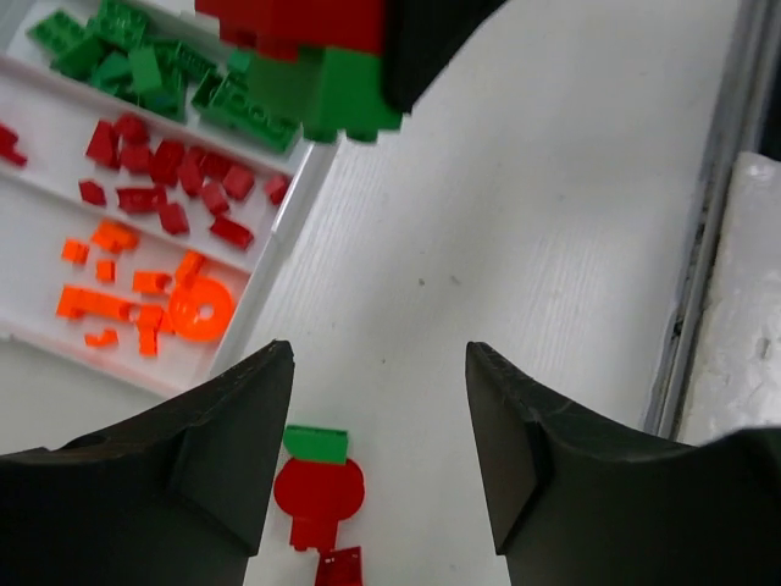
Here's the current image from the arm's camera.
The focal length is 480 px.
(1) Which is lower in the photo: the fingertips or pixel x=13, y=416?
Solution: pixel x=13, y=416
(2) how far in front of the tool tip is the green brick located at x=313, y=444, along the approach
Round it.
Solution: 5 cm
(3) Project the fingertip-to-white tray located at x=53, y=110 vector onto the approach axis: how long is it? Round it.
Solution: 27 cm
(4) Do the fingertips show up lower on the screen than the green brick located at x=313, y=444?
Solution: no
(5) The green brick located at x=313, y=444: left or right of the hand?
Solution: left
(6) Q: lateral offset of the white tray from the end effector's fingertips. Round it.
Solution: left: 26 cm
